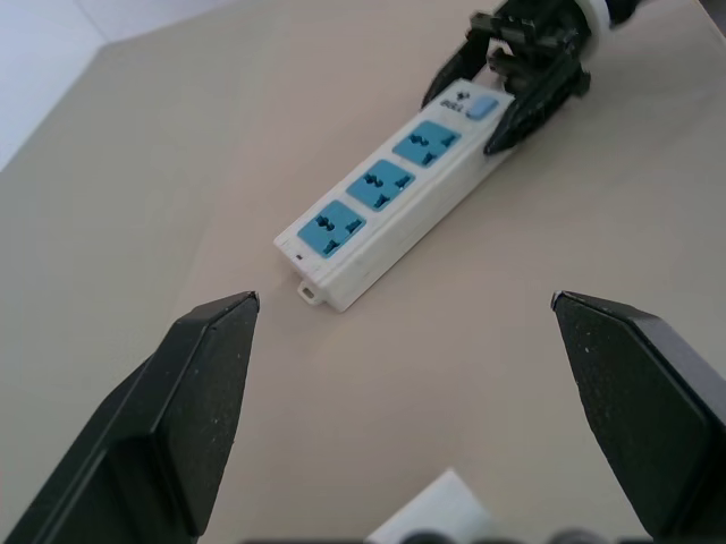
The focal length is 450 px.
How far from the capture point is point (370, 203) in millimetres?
270

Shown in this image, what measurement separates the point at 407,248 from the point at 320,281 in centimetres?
6.0

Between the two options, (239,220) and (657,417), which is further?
(239,220)

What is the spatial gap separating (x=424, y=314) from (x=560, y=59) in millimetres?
169

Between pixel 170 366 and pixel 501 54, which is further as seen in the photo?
pixel 501 54

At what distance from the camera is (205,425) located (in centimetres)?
7.1

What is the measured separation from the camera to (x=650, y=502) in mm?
70

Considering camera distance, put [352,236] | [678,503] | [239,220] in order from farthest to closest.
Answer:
1. [239,220]
2. [352,236]
3. [678,503]

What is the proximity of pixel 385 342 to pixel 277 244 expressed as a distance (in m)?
0.091

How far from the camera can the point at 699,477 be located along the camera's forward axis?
60 millimetres

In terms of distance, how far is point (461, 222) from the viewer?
0.930 ft

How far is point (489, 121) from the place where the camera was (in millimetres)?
270

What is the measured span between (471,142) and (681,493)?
23.4 cm

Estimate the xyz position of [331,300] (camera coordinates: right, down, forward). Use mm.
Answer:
(-18, 16, 264)

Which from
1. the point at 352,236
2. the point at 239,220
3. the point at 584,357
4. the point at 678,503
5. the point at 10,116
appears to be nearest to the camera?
the point at 678,503

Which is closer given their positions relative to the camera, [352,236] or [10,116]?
[352,236]

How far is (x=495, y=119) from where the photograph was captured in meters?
0.270

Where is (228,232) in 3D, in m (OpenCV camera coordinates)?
(-0.109, -0.033, 0.362)

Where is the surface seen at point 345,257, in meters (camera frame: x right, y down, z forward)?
(-0.010, -0.009, 0.255)

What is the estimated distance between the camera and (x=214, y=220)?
37.9 cm

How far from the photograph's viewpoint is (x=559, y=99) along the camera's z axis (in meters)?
0.263

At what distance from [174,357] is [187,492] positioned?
2.0cm

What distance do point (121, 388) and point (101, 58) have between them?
0.893 m
